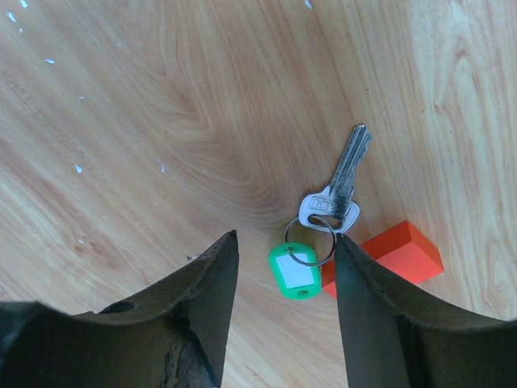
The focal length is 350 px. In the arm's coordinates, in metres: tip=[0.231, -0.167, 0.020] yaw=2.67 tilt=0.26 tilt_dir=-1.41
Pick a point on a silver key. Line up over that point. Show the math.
Silver key: at (327, 204)
Spot straight below the gripper: (290, 221)
Error right in the picture: about 0.016 m
Error up in the picture: about 0.014 m
Picture right, in the arm's axes = (cos(yaw), sin(yaw)) = (cos(2.67), sin(2.67)) = (-0.891, 0.454)
Picture up, in the arm's axes = (-sin(yaw), cos(yaw)) = (-0.454, -0.891)
Move = error right * picture right + error up * picture up = 0.016 * (-0.891, 0.454) + 0.014 * (-0.454, -0.891) = (-0.021, -0.005) m
Goal = tip + move = (0.231, -0.167) + (-0.021, -0.005) = (0.210, -0.172) m
Length of the move = sqrt((-0.021)^2 + (-0.005)^2) = 0.022 m
Lined up to begin with (within 0.02 m)? 0.022 >= 0.02, so no
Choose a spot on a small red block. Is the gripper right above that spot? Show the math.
Small red block: at (401, 248)
Spot straight below the gripper: (290, 221)
Error right in the picture: about 0.047 m
Error up in the picture: about 0.002 m
Picture right, in the arm's axes = (cos(yaw), sin(yaw)) = (cos(2.67), sin(2.67)) = (-0.891, 0.454)
Picture up, in the arm's axes = (-sin(yaw), cos(yaw)) = (-0.454, -0.891)
Move = error right * picture right + error up * picture up = 0.047 * (-0.891, 0.454) + 0.002 * (-0.454, -0.891) = (-0.043, 0.020) m
Goal = tip + move = (0.231, -0.167) + (-0.043, 0.020) = (0.188, -0.147) m
Length of the move = sqrt((-0.043)^2 + 0.020^2) = 0.047 m
Lined up (within 0.02 m)? 0.047 >= 0.02, so no
